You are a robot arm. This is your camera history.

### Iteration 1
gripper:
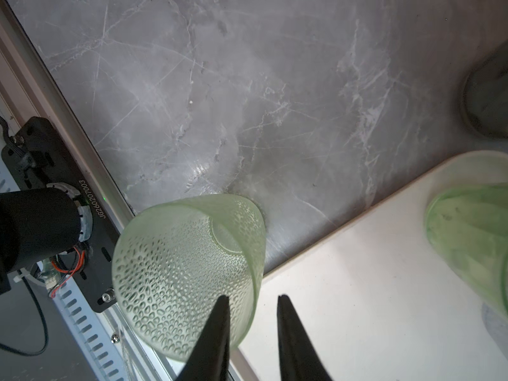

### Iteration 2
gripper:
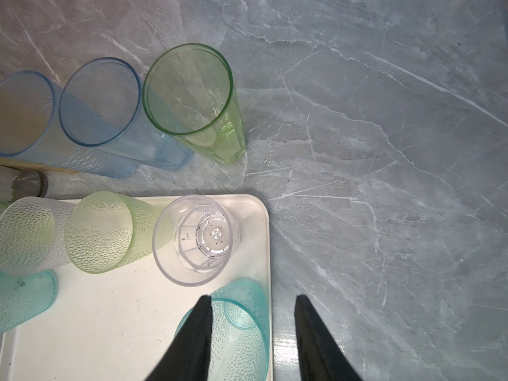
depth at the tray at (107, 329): 298 mm
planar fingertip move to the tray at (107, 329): left by 205 mm / down by 216 mm
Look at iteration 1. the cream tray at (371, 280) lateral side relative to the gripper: right
